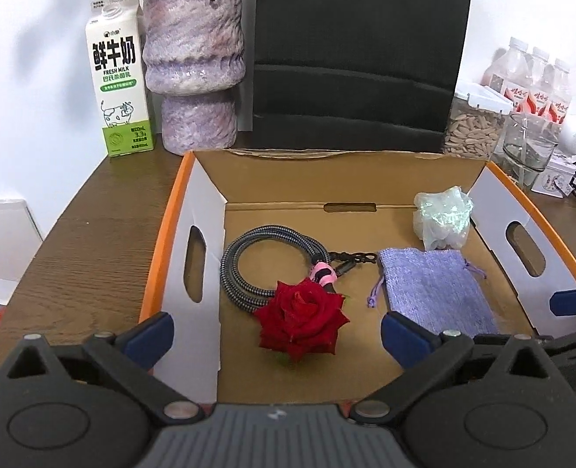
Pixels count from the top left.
Operator: quick q: the spot at (327,296) farther from cam than the spot at (545,208)?
Robot: No
Operator: Straight-line distance, the spot at (545,208) to the spot at (286,374)?
Robot: Around 0.465 metres
Operator: The spot at (319,249) and the spot at (450,315): which is further from the camera?
Robot: The spot at (319,249)
